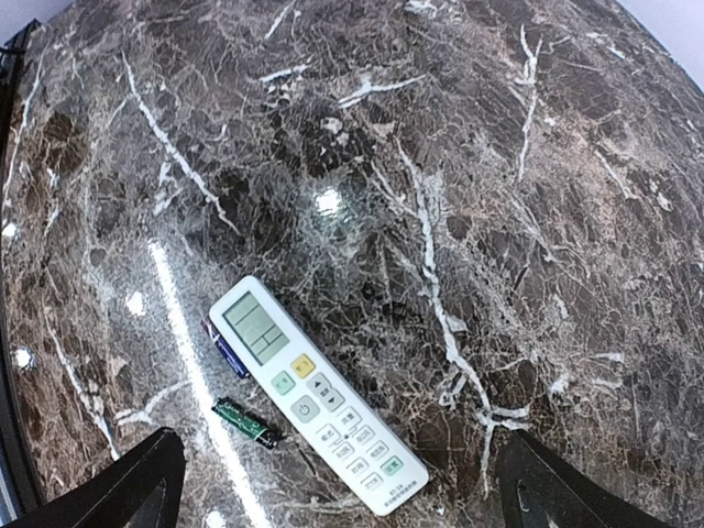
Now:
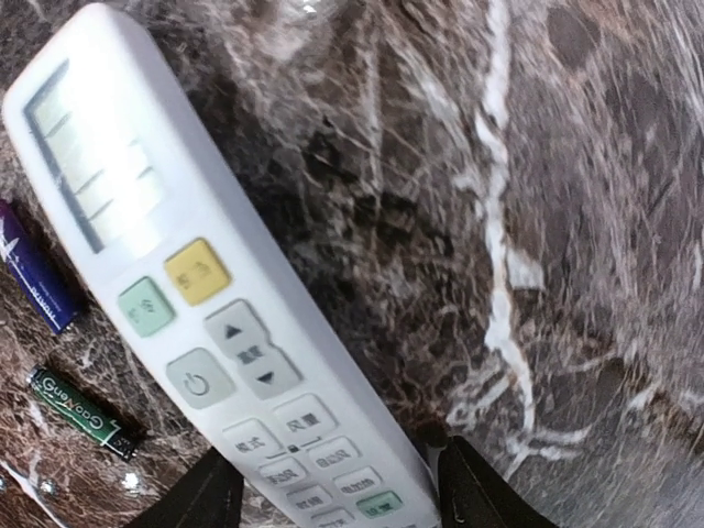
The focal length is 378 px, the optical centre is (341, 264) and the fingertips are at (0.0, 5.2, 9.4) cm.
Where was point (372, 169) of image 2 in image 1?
[387, 293]
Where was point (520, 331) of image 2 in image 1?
[463, 351]
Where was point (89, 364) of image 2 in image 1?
[254, 395]
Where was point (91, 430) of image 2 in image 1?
[252, 429]
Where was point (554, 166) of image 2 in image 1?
[459, 279]
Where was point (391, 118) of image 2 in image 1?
[391, 274]
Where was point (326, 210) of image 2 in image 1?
[371, 311]
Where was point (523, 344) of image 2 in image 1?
[466, 358]
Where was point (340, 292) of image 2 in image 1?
[380, 342]
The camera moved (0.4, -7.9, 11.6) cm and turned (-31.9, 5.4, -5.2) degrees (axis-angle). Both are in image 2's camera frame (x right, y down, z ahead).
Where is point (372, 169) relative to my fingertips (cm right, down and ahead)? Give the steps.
Match in image 1: (387, 293)
Lens distortion: small
Without the rotation = (387, 293) rotated by (31.9, -5.4, 5.2) degrees = (361, 71)
Parallax in y = 71 - 169 = -98 px
Pixels from centre = 71 - 264 = -193 px
Depth = (focal length * move down - pixels from centre * move ahead) / parallax = (378 * (-7.9) - (-193) * 11.6) / (-98) = (-2986.2 - (-2238.8)) / (-98) = -747.4 / (-98) = 7.6 cm
Right of the camera = (x - centre x) * depth / focal length = (372 - 341) * 7.6 / 378 = 0.6 cm
Down from the camera = (y - centre y) * depth / focal length = (169 - 264) * 7.6 / 378 = -1.9 cm
Offset = (right, down, depth) - fingertips = (0.6, -1.9, 7.6) - (0.0, 5.2, 9.4) = (0.6, -7.1, -1.8) cm
Between the fingers? no
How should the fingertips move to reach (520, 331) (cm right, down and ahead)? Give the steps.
Match in image 1: (463, 351)
Lens distortion: large, but it has little effect on this depth
Without the rotation = (463, 351) rotated by (31.9, -5.4, 5.2) degrees = (428, 144)
Parallax in y = 144 - 331 = -187 px
Pixels from centre = 144 - 264 = -120 px
Depth = (focal length * move down - pixels from centre * move ahead) / parallax = (378 * (-7.9) - (-120) * 11.6) / (-187) = (-2986.2 - (-1392)) / (-187) = -1594.2 / (-187) = 8.5 cm
Right of the camera ~ 4.5 cm
Down from the camera ~ 1.7 cm
Offset = (right, down, depth) - fingertips = (4.5, 1.7, 8.5) - (0.0, 5.2, 9.4) = (4.5, -3.5, -0.9) cm
Between the fingers? no
